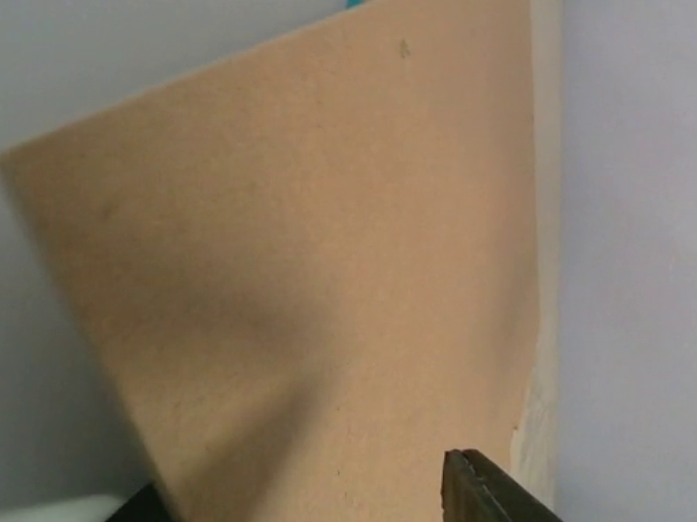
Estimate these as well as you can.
pixel (676, 291) camera depth	63.9 centimeters.
pixel (292, 165) camera depth	10.6 centimeters.
viewer distance to pixel (395, 497)	16.1 centimeters.
depth at pixel (604, 194)	66.3 centimeters.
